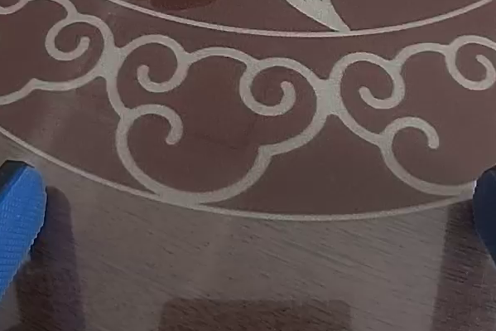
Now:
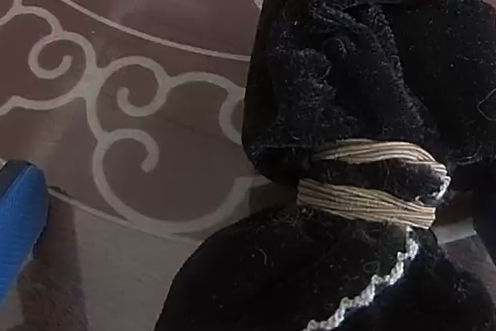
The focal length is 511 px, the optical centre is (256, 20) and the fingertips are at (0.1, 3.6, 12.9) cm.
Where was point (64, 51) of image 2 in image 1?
[80, 33]
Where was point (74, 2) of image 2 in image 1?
out of view
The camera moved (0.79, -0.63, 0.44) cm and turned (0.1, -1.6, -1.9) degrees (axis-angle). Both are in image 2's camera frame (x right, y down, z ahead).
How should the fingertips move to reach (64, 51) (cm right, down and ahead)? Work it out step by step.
Same point in image 1: (80, 33)
Lens distortion: too large to triangulate
Depth ≈ 13.8 cm
Right of the camera ≈ -5.5 cm
Down from the camera ≈ 0.9 cm
Offset = (right, down, depth) - fingertips = (-5.5, 0.9, 13.8) - (0.1, 3.6, 12.9) = (-5.6, -2.7, 0.9) cm
Between the fingers? no
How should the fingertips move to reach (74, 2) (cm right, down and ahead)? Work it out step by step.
Same point in image 1: out of view, so can't triangulate
Depth ≈ 14.8 cm
Right of the camera ≈ -5.5 cm
Down from the camera ≈ -0.6 cm
Offset = (right, down, depth) - fingertips = (-5.5, -0.6, 14.8) - (0.1, 3.6, 12.9) = (-5.6, -4.2, 1.9) cm
Between the fingers? no
